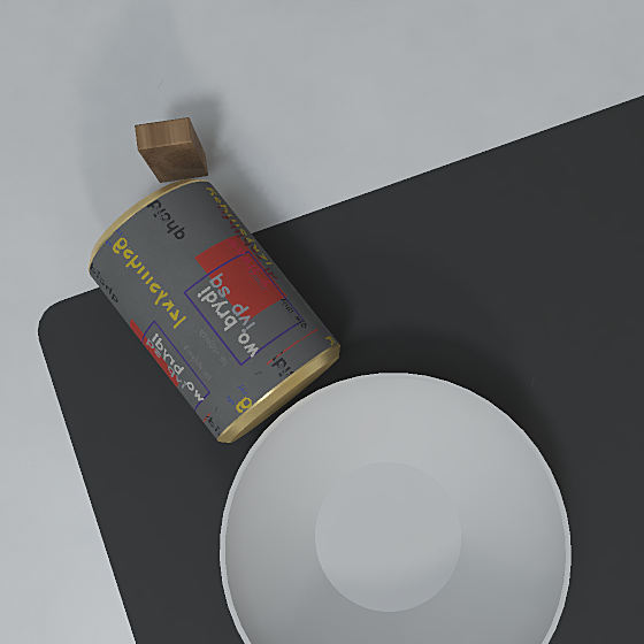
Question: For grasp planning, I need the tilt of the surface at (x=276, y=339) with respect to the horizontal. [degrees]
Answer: 23

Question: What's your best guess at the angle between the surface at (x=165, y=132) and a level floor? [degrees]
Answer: 0

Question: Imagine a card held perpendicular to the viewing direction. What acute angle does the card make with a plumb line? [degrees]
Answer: 83

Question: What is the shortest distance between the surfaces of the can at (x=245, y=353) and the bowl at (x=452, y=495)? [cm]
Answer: 0.5

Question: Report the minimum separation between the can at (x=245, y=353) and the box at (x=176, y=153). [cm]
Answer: 1.5

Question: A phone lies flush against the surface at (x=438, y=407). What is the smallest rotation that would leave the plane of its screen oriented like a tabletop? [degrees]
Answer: 49

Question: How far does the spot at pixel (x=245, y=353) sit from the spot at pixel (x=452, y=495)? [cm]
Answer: 13.8

